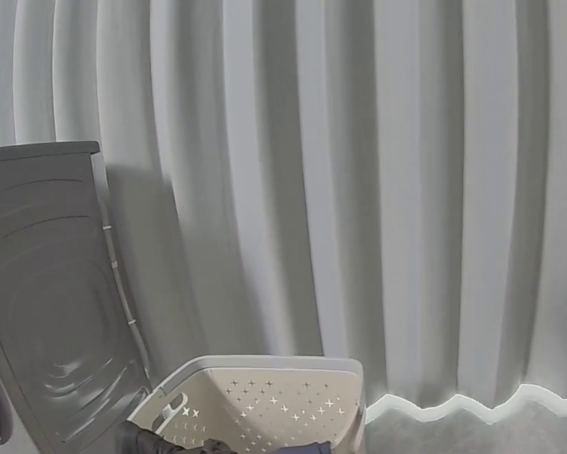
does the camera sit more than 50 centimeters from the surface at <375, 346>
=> Yes.
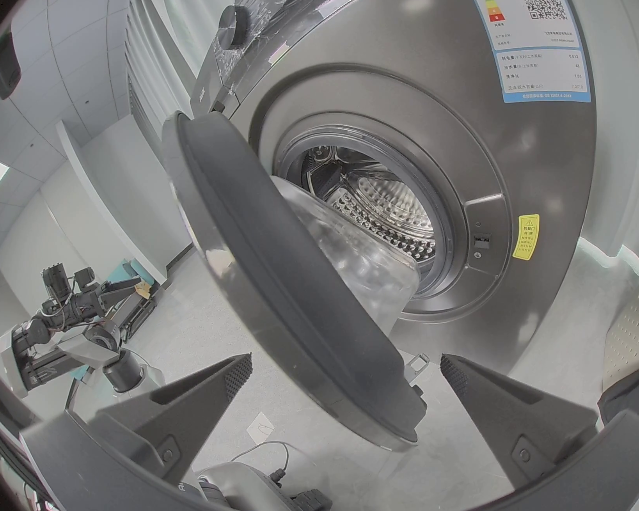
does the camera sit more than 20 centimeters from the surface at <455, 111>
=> No.
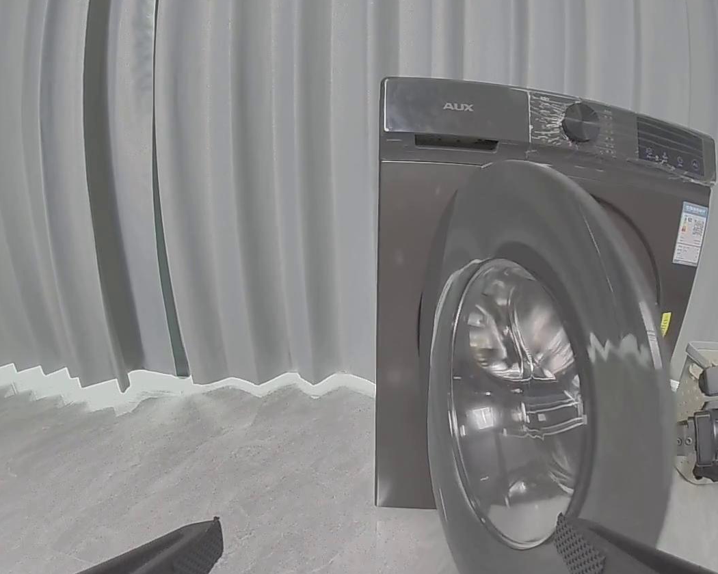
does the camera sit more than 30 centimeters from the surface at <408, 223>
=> Yes.
